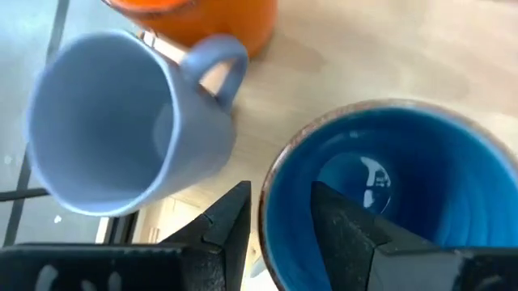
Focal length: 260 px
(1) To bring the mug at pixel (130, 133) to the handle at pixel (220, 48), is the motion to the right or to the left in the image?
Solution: Right.
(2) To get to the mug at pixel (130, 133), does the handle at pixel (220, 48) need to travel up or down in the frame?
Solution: Down.
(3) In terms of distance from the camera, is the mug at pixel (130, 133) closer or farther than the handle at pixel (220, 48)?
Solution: Farther.
